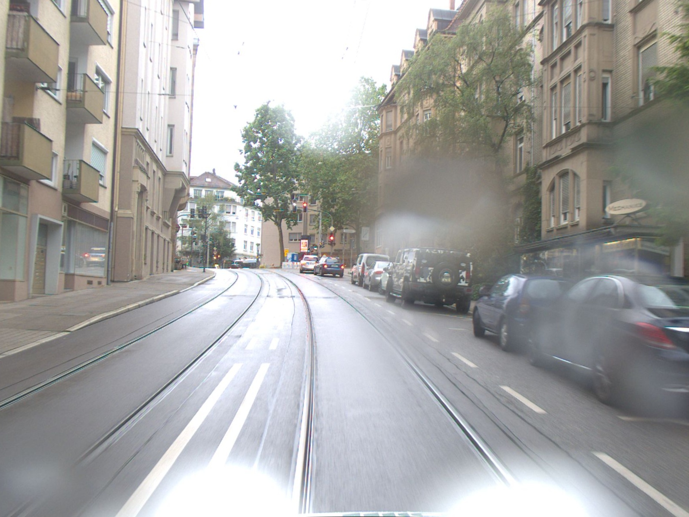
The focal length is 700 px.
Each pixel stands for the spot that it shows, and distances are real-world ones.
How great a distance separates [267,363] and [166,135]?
34320mm

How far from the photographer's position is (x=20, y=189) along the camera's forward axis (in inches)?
740

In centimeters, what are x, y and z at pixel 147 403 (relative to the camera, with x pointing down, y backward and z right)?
(143, -723, -203)

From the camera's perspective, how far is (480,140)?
30.1 meters

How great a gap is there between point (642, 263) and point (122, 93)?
74.7 ft

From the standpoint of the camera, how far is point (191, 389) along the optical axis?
7.97m

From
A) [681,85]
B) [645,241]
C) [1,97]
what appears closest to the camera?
[681,85]

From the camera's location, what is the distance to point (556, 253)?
26.6 metres

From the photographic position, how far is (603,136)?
24.4m

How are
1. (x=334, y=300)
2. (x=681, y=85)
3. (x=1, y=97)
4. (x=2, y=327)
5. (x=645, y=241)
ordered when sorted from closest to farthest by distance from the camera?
1. (x=2, y=327)
2. (x=681, y=85)
3. (x=1, y=97)
4. (x=645, y=241)
5. (x=334, y=300)

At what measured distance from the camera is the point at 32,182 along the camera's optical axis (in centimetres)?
1953

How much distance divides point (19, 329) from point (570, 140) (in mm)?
20042

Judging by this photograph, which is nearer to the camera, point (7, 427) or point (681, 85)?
point (7, 427)

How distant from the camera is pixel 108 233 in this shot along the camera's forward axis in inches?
1089

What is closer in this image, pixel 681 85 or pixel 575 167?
pixel 681 85

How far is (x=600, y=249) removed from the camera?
2250cm

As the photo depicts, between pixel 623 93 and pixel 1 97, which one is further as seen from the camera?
pixel 623 93

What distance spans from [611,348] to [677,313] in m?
0.92

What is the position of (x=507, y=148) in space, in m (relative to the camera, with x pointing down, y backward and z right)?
(-5.54, -36.59, 8.64)

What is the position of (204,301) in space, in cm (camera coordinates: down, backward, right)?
(128, -2192, -439)

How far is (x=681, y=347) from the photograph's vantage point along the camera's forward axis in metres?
6.95

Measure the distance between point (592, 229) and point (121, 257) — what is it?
1995cm

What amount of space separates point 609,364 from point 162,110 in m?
35.0
